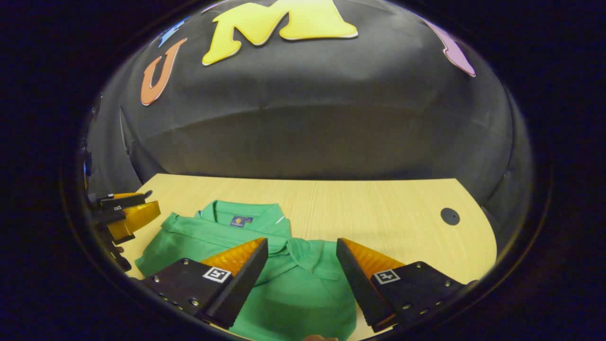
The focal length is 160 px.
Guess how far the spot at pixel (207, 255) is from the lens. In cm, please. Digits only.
16.9

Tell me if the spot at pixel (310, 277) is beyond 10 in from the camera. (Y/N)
N

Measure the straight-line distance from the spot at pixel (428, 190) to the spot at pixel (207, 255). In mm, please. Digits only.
448

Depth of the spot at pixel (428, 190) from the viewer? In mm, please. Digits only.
254

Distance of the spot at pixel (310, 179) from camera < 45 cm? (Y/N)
Y

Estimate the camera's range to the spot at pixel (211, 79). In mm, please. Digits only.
227

